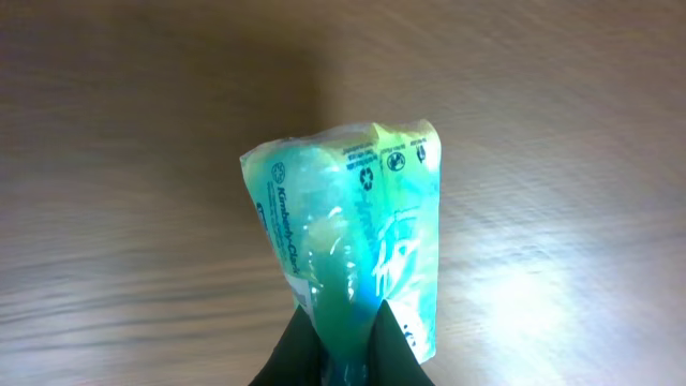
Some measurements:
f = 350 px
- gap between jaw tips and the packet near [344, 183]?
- ~4.3 centimeters
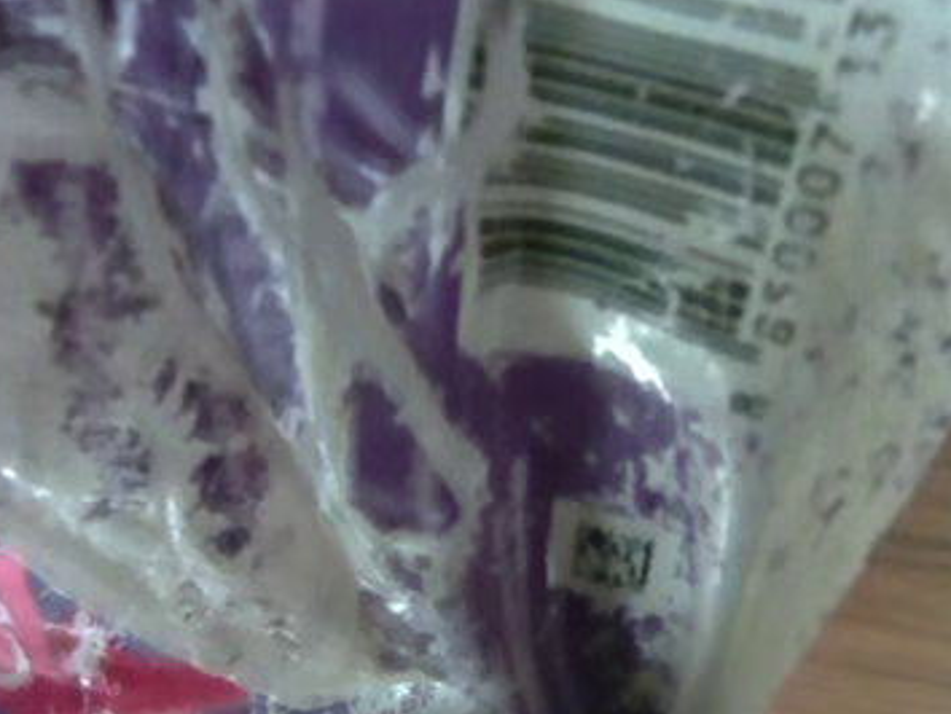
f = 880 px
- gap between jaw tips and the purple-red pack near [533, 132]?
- ~6.3 centimeters
